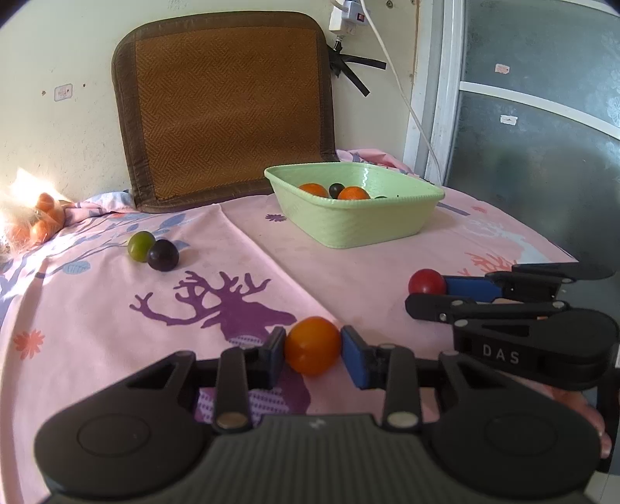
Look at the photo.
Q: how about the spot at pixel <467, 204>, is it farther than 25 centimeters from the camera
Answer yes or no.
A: yes
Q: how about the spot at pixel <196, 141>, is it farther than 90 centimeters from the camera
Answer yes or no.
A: no
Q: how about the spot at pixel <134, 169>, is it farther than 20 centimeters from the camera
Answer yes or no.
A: yes
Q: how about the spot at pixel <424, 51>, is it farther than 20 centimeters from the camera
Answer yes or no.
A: yes
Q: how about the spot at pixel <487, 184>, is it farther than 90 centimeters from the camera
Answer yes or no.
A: no
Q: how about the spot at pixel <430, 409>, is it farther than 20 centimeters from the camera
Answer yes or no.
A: no
